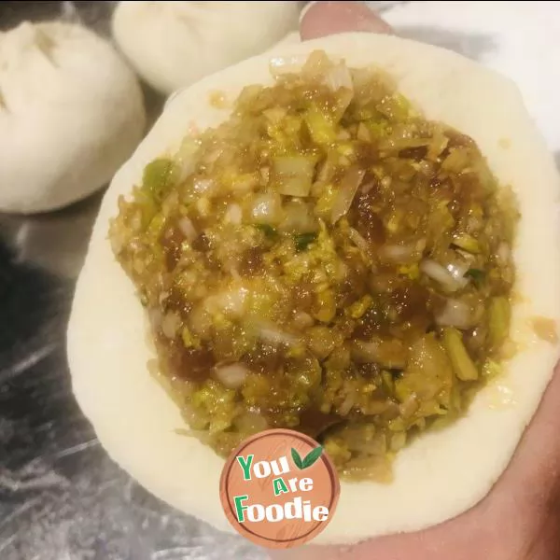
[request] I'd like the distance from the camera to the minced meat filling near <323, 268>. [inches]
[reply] 7.9 inches.
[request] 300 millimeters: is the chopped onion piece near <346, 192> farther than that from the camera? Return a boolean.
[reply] False
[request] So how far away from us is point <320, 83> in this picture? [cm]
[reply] 22.3 centimeters.
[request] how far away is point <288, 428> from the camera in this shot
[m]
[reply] 0.207 meters.
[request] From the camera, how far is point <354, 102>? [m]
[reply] 0.223 meters.
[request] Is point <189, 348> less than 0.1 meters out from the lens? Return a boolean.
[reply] False
